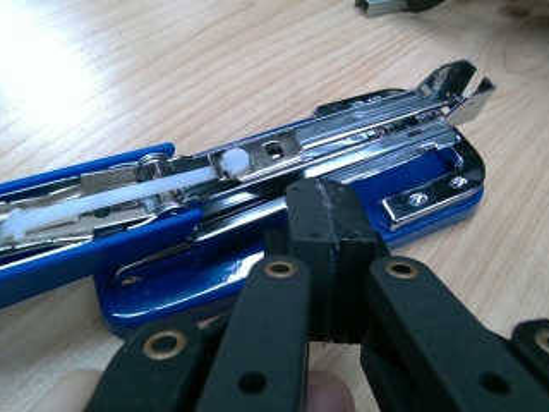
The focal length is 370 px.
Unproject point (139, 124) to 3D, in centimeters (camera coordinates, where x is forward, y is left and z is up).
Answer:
(14.6, 5.3, 3.2)

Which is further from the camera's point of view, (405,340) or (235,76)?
(235,76)

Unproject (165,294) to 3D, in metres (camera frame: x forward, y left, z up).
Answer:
(0.098, 0.029, -0.023)

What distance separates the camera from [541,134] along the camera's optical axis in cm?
16.4

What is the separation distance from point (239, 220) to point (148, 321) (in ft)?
0.116

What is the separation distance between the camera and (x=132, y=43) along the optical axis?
6.90 inches

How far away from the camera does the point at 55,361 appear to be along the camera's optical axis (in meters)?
0.097

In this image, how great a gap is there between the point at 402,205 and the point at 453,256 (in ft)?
0.093

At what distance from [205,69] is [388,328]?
0.474 ft

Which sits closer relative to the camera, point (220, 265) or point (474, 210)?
point (220, 265)

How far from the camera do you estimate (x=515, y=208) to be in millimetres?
139

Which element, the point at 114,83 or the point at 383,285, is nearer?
the point at 383,285

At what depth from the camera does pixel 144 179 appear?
0.095 meters

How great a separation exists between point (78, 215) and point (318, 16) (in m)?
0.174

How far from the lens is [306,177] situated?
0.105 meters

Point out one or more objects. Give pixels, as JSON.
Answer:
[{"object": "opened blue stapler", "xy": [199, 224]}]

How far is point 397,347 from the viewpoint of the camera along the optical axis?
59 mm

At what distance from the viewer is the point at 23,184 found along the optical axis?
0.289 feet
